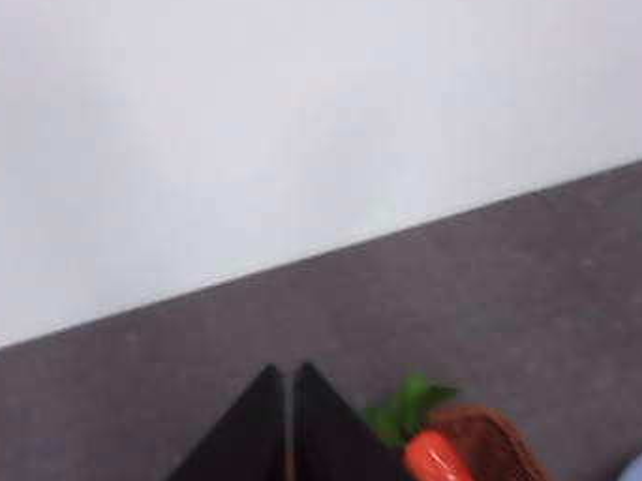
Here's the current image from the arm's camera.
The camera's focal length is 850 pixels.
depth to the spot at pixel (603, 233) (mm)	952
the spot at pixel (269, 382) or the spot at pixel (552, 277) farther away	spot at pixel (552, 277)
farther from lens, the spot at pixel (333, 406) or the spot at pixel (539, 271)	spot at pixel (539, 271)
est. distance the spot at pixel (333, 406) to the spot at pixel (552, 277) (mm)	833
